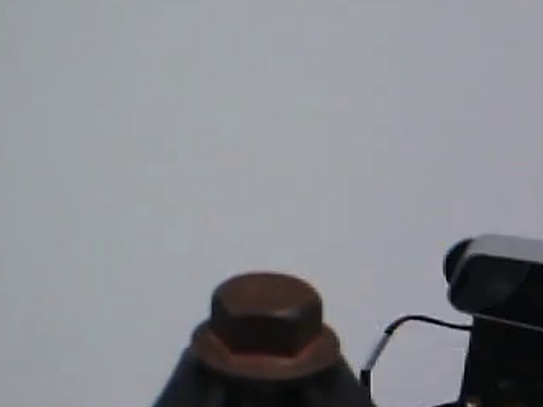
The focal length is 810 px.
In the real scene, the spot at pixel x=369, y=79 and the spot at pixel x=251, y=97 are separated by 10.8 cm, point to point.
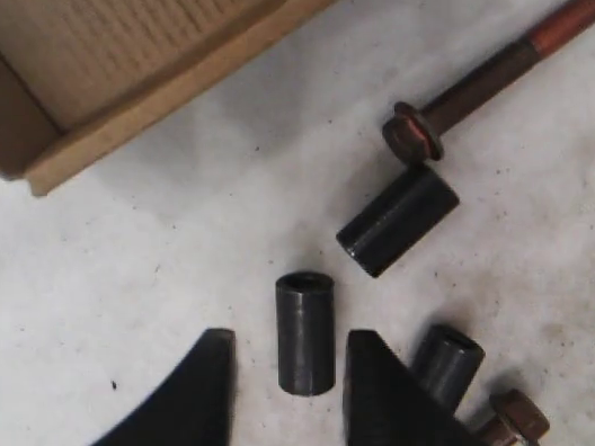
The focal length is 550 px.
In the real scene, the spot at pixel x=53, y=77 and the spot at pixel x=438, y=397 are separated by 14.8 cm, point to point.
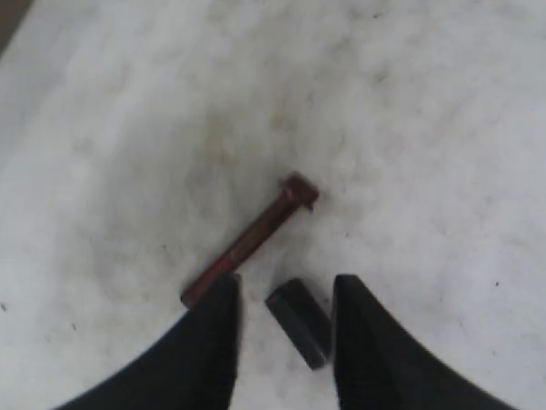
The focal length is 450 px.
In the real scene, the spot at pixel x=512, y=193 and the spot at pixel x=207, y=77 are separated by 14.8 cm, point to point.
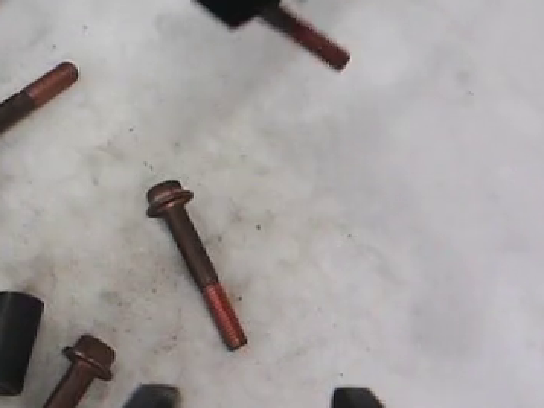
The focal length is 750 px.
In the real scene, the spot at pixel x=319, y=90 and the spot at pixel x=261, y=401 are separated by 15.9 cm, point to point.
